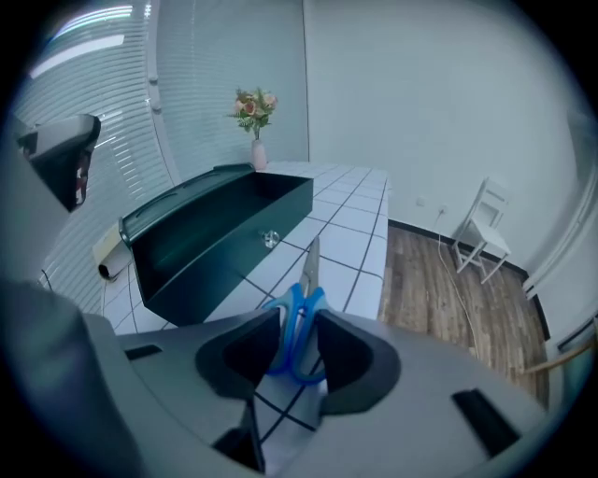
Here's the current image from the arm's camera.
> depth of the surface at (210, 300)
around 0.108 m
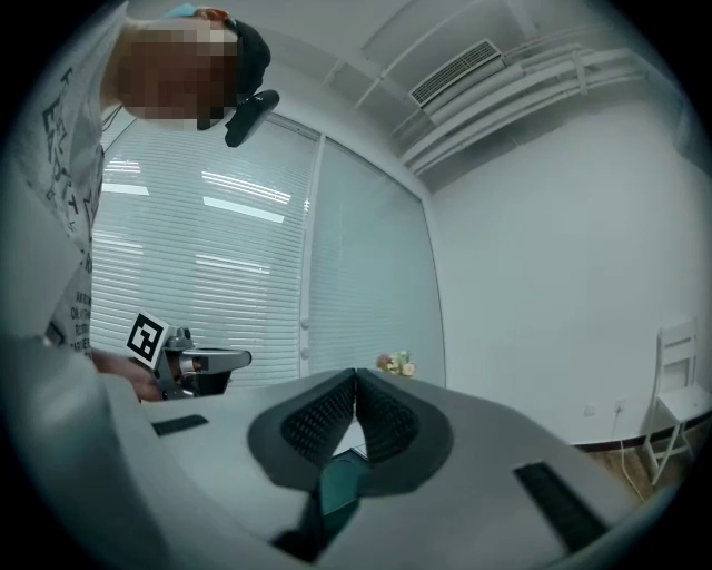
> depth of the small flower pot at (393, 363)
around 0.548 m
